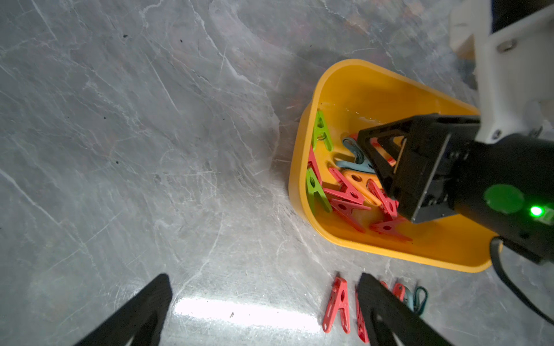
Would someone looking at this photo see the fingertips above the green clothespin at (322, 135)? No.
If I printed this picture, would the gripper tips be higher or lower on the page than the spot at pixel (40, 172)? In the picture, the gripper tips appear lower than the spot at pixel (40, 172).
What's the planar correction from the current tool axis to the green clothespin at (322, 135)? Slide 2.6 inches right and 0.8 inches up.
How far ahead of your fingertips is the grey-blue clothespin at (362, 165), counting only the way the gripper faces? The grey-blue clothespin at (362, 165): 6.2 inches.
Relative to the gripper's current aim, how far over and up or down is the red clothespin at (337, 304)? Move 3.1 inches right and 5.3 inches down to align with the red clothespin at (337, 304).
